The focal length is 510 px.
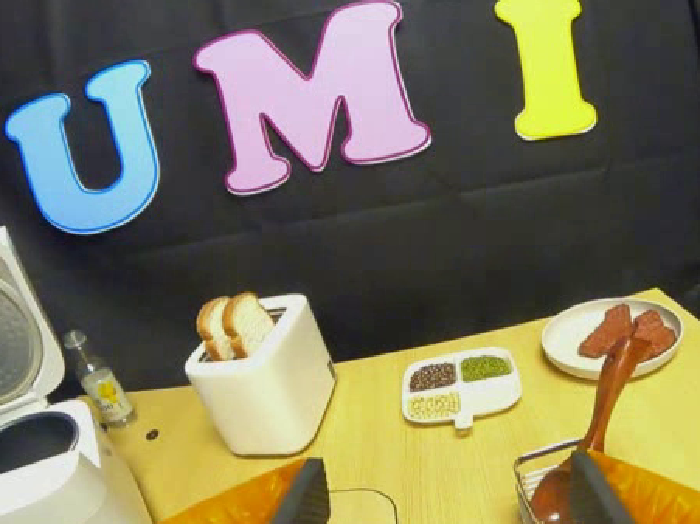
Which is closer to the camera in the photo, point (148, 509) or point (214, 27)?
point (148, 509)

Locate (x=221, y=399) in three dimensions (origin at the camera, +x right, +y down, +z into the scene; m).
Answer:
(-0.161, 0.188, 0.569)

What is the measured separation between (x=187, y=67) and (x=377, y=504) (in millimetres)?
782

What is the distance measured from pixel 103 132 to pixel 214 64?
0.25 metres

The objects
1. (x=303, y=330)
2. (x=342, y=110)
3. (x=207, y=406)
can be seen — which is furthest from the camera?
(x=342, y=110)

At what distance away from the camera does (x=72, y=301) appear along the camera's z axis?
85.1cm

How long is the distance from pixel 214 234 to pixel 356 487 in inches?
20.95

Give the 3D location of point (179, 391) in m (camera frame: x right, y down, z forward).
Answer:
(-0.318, 0.265, 0.838)

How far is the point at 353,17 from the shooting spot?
0.72m

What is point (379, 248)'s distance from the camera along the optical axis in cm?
84.1

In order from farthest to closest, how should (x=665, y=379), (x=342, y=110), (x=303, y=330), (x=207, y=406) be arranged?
(x=342, y=110)
(x=303, y=330)
(x=207, y=406)
(x=665, y=379)

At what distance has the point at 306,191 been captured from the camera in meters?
0.81

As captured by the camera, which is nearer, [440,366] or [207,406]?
[207,406]

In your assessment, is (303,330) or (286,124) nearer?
(303,330)

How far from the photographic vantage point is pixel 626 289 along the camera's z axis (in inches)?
33.56

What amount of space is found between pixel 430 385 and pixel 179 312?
19.44 inches

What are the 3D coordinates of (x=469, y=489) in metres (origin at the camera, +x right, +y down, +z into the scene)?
(0.114, 0.270, 0.454)

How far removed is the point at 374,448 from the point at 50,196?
2.434 feet

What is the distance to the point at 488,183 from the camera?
0.80 metres

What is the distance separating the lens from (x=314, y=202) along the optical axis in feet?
2.69

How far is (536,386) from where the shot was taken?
23.16 inches

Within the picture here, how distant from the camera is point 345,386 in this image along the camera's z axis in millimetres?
727

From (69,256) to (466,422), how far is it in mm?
762
